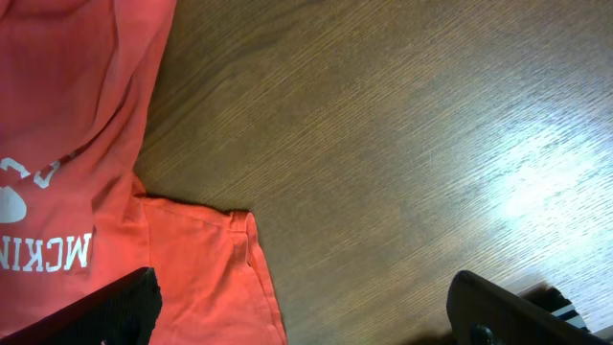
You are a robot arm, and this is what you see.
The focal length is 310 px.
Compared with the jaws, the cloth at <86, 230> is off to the left.
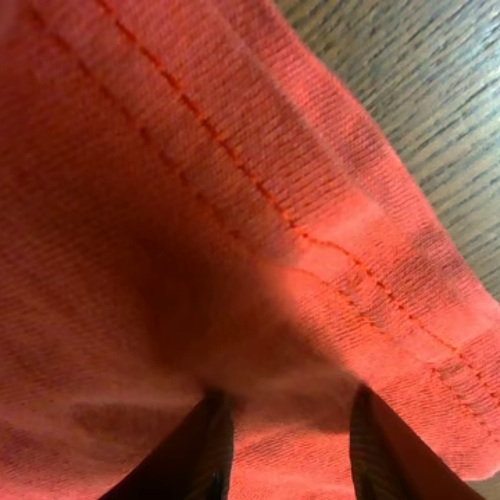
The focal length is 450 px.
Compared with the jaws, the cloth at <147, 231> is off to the left.
